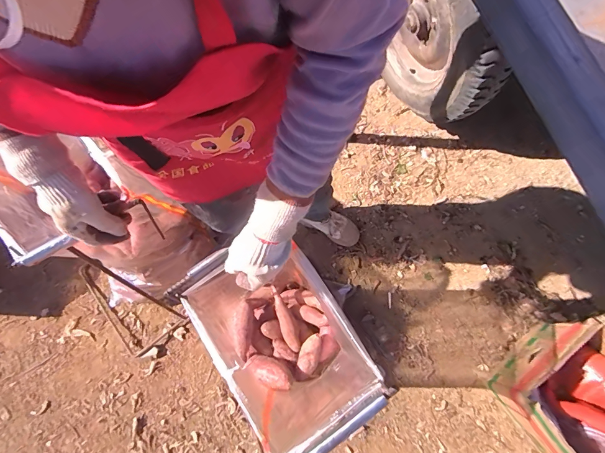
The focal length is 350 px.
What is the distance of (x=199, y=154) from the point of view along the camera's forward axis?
19.56 inches

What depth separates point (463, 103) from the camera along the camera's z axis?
102.3cm

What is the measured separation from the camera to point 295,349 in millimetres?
941

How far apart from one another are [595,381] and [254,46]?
46.84 inches

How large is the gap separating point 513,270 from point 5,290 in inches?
67.71

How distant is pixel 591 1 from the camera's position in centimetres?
44.1

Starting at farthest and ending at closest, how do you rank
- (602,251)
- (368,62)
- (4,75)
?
(602,251) → (368,62) → (4,75)

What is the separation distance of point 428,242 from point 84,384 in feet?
3.986

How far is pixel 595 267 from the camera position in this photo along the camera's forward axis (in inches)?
45.04

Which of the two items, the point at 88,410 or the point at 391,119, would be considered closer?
the point at 88,410

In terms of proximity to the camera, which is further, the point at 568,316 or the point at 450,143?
the point at 450,143

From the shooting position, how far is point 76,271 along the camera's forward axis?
1.189 m

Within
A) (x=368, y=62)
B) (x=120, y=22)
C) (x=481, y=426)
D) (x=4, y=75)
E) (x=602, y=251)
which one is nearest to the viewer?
(x=120, y=22)

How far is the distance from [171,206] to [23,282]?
0.784 metres

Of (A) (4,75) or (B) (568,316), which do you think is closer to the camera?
(A) (4,75)

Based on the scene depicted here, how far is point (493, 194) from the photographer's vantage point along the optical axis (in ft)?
4.093

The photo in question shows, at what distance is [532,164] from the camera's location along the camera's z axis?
4.169 feet

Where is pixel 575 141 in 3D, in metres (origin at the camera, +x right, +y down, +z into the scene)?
(0.249, -0.078, 0.317)

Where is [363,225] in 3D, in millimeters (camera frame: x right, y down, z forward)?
(217, -3, 1234)

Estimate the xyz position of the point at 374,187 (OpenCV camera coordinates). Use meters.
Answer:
(0.264, -0.145, 1.276)

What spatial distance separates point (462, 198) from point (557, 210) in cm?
32.1

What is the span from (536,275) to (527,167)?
0.400 m

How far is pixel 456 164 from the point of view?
128.6 cm
